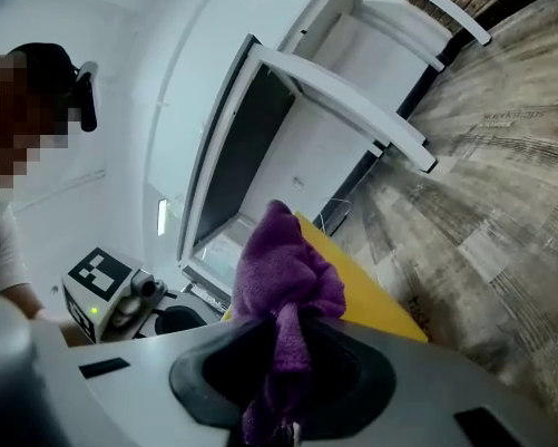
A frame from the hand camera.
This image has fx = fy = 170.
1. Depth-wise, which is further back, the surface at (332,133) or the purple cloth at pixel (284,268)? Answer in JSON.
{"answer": "surface at (332,133)"}
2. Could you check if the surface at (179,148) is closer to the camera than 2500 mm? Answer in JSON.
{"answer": true}
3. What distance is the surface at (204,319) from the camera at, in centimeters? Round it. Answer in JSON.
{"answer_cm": 17}
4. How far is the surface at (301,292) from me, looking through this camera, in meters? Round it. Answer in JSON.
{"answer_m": 0.10}
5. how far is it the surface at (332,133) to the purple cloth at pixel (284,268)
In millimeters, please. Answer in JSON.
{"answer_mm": 1261}
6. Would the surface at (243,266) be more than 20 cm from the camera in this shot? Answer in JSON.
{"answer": false}
